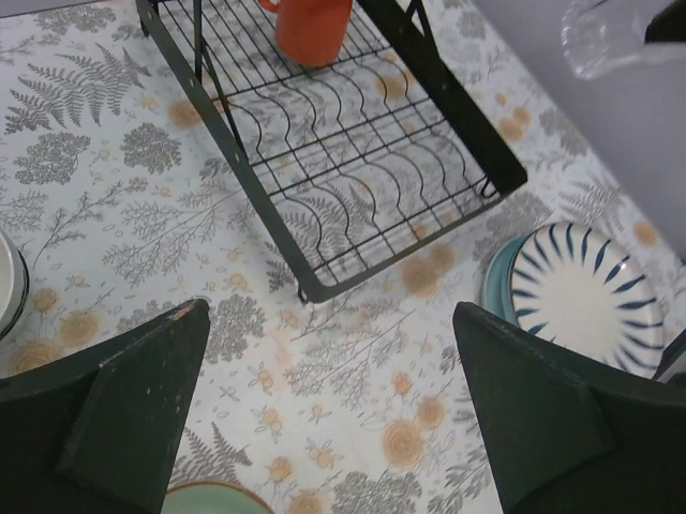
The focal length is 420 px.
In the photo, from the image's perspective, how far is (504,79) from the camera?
62.3cm

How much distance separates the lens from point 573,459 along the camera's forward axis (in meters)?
0.077

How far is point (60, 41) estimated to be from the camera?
0.455 metres

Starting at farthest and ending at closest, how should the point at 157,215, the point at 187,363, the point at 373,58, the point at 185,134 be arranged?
the point at 373,58 > the point at 185,134 > the point at 157,215 > the point at 187,363

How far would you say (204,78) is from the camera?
48.1 cm

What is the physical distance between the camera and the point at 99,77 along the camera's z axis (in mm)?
452

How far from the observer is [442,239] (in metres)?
0.491

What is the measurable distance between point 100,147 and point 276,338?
265mm

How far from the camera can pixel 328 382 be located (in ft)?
1.306

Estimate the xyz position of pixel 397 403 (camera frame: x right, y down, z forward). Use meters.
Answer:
(0.061, 0.138, 0.408)

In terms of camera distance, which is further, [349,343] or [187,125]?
[187,125]

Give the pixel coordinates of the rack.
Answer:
(343,161)

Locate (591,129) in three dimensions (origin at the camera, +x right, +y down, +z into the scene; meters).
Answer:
(0.398, -0.205, 0.645)

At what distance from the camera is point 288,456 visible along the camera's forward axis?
36.6 centimetres

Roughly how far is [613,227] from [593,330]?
7.38 inches

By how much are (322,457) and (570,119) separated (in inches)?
24.85

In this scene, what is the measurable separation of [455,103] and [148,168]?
1.180 feet

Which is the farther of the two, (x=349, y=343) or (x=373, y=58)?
(x=373, y=58)
